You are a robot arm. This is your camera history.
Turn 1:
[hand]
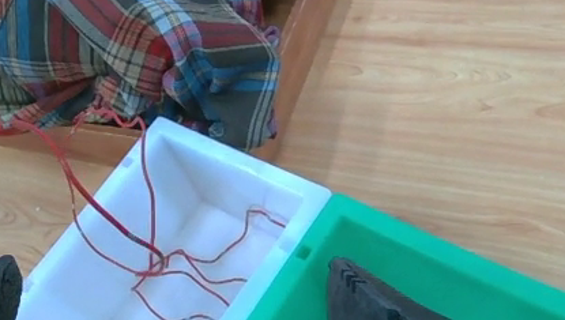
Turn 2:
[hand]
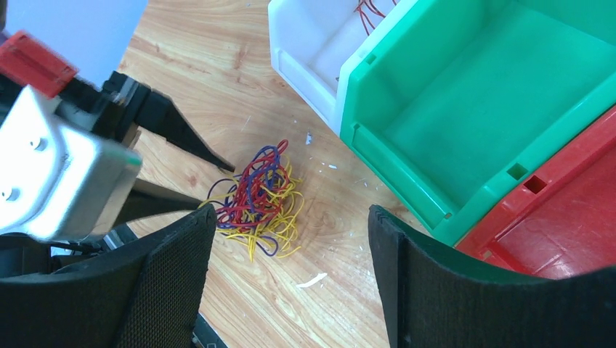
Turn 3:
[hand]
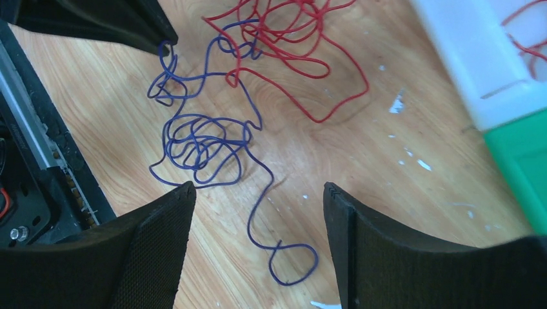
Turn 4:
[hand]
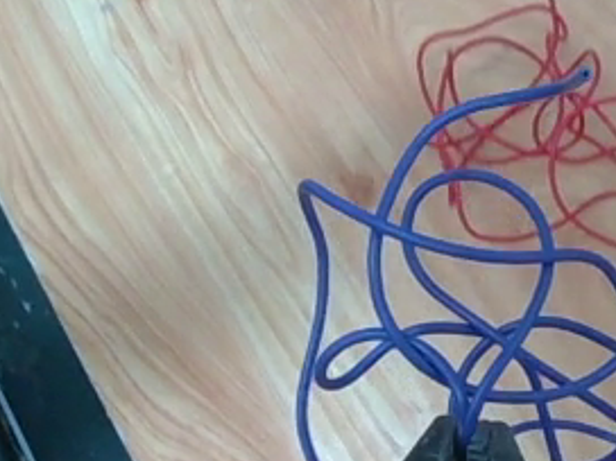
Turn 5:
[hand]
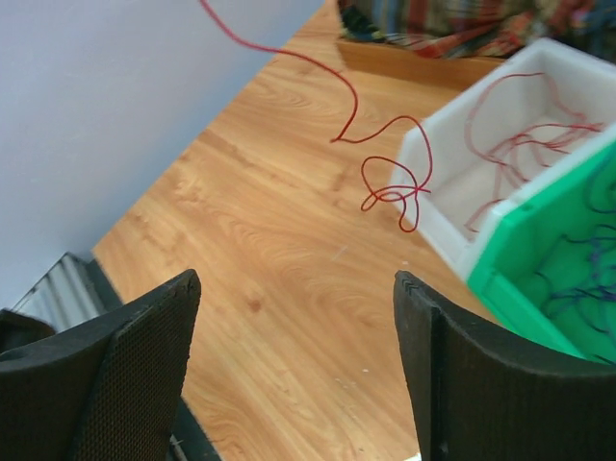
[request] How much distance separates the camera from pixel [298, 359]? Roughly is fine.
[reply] 378 millimetres
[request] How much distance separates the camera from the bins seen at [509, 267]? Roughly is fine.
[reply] 293 millimetres
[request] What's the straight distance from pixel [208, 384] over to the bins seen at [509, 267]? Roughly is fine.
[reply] 297 millimetres
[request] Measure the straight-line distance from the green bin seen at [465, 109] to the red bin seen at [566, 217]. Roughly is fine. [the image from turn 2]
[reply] 100 millimetres
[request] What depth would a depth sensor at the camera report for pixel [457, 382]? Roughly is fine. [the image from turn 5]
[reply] 85 millimetres
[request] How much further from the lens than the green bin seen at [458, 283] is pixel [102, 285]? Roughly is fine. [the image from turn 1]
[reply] 77 millimetres
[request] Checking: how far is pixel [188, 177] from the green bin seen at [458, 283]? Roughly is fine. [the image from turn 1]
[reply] 176 millimetres
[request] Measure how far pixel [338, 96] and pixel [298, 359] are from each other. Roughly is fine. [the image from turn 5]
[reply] 361 millimetres
